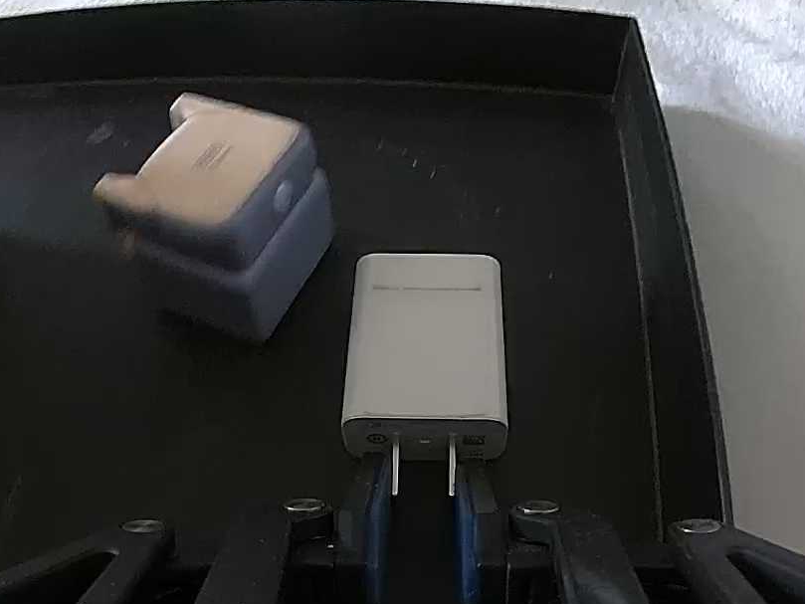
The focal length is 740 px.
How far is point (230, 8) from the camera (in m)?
0.227
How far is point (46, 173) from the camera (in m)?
0.217
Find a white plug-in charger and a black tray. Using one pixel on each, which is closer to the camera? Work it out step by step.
White plug-in charger: at (424, 373), depth: about 12.7 cm
Black tray: at (20, 409), depth: about 16.0 cm
Comparison: 12.7 < 16.0
Closer to the camera: white plug-in charger
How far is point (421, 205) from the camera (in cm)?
20.4
